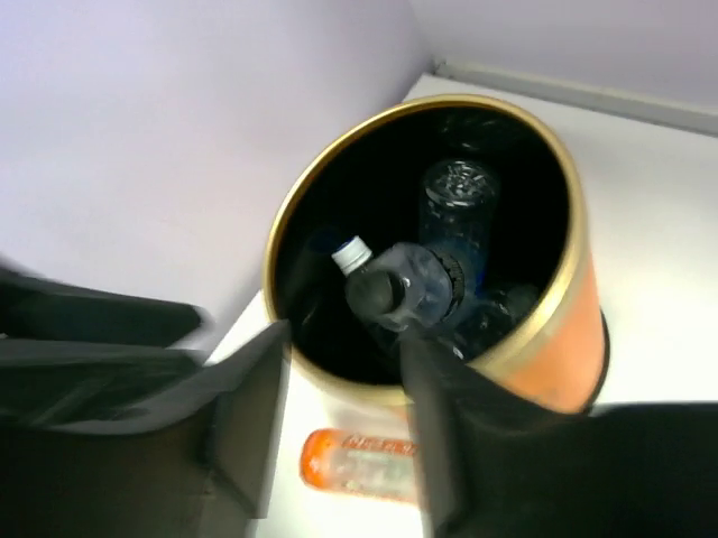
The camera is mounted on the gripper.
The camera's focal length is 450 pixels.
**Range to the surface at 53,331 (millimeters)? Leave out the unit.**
200

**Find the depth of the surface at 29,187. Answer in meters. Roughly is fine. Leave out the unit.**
0.47

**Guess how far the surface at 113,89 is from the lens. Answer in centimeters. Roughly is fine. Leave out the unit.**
48

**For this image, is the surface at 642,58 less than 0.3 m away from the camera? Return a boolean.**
False

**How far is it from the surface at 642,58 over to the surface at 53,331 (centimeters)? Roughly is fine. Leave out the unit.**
60

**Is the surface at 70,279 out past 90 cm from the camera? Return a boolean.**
False

